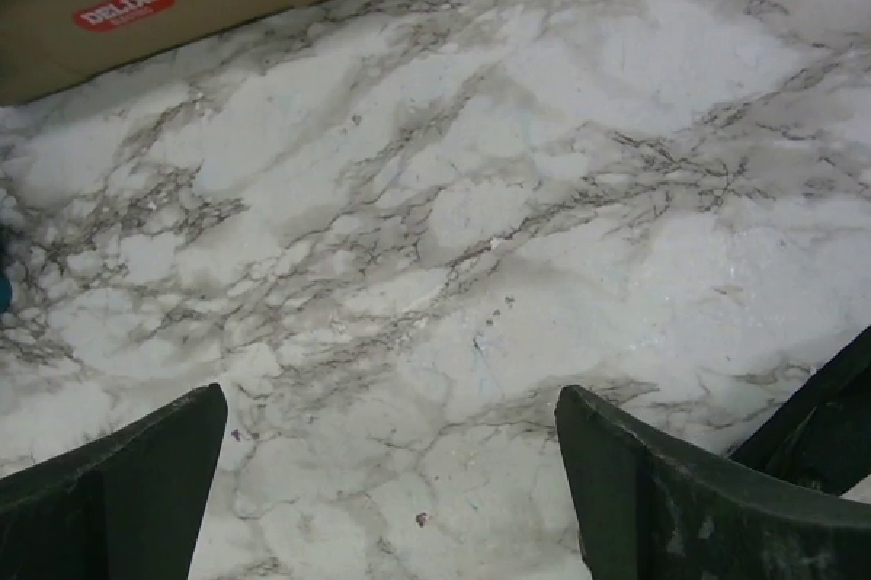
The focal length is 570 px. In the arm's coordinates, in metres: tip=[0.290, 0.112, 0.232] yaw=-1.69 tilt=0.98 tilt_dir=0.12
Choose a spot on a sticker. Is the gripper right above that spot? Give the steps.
Sticker: pixel (149, 0)
Where the gripper would land: (522, 378)
Offset right in the image ≈ -0.228 m
Offset up in the image ≈ 0.257 m
Image right, in the arm's axes = (cos(yaw), sin(yaw)) = (cos(-1.69), sin(-1.69)) = (-0.119, -0.993)
Image up, in the arm's axes = (-sin(yaw), cos(yaw)) = (0.993, -0.119)
Move = offset right * image right + offset up * image up = -0.228 * (-0.119, -0.993) + 0.257 * (0.993, -0.119) = (0.282, 0.196) m
New position = tip + move = (0.290, 0.112) + (0.282, 0.196) = (0.572, 0.308) m
Distance to move = sqrt(0.282^2 + 0.196^2) = 0.343 m
Lined up (within 0.02 m)? 0.343 >= 0.02, so no
